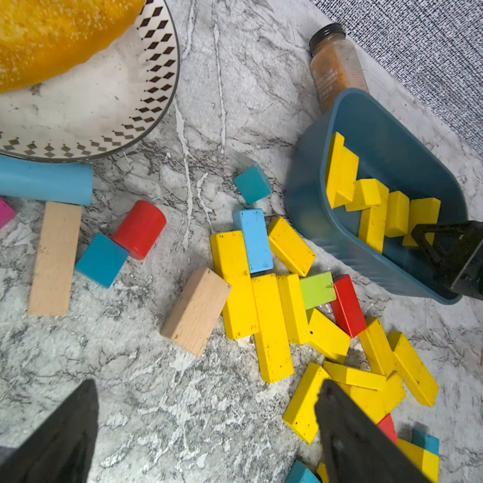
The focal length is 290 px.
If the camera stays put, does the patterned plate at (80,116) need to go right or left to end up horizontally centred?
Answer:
right
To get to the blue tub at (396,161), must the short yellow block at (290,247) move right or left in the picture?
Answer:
right
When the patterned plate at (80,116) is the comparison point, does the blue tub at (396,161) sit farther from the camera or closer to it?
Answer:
farther
